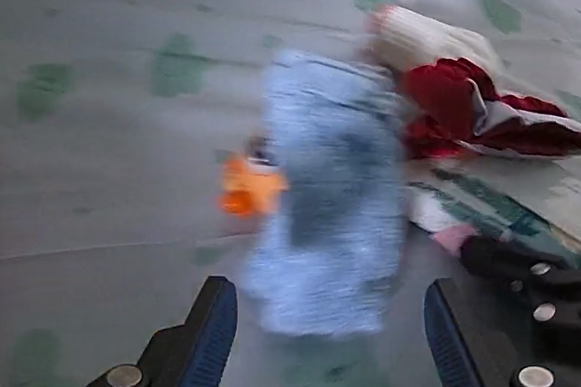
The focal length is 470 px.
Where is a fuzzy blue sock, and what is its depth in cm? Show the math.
Location: (322, 266)
Edges: (315, 333), (345, 63)
Size in the image = sqrt((345 - 315)^2 + (333 - 63)^2) = 272 px
Real size: about 10.7 cm
Depth = focal length * real size / size in the image = 470 * 10.7 / 272 = 18.5 cm
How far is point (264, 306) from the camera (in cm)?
19.4
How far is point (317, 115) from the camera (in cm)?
17.0
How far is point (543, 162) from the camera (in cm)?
23.1
